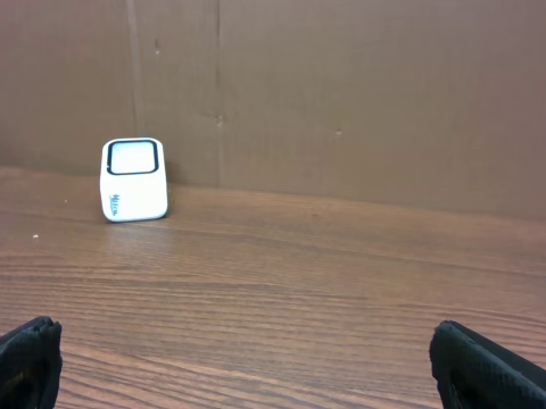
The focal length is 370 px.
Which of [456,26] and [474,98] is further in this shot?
[474,98]

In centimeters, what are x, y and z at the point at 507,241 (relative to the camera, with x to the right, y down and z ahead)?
(33.1, 5.2, 53.4)

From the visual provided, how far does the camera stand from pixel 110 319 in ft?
1.14

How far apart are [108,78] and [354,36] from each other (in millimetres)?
397

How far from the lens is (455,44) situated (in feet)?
1.70

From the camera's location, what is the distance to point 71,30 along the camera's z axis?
573 mm

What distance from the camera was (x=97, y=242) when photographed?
1.529ft

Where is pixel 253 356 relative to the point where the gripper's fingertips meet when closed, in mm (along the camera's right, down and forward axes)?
(-13, 97, 225)

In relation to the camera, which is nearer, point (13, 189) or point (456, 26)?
point (456, 26)

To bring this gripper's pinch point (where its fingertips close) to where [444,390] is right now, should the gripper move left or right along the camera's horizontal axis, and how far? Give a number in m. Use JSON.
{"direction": "right", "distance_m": 0.047}

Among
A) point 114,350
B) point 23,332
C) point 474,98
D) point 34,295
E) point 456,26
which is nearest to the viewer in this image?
point 23,332

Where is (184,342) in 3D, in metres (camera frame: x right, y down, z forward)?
(-0.080, 0.124, 0.328)

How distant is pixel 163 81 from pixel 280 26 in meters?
0.20

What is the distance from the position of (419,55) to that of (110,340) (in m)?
0.53

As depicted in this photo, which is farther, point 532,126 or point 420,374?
point 532,126

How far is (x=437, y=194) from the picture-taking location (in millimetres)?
612

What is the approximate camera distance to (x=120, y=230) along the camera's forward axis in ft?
1.63

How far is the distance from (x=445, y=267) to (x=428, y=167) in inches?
7.56

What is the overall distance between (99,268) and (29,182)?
12.79 inches

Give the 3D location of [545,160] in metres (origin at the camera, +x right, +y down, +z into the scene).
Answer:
(0.407, -0.066, 0.568)

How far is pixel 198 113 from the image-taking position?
1.980ft

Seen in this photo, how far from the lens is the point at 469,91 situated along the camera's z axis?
54.1 centimetres

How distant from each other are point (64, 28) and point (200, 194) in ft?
1.13

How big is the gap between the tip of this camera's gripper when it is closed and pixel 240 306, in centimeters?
29.1

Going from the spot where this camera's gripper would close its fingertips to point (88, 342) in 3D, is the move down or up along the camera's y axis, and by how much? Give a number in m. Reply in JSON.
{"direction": "down", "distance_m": 0.088}

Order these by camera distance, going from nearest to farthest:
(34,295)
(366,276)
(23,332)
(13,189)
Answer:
(23,332) → (34,295) → (366,276) → (13,189)

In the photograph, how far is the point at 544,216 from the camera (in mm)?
605
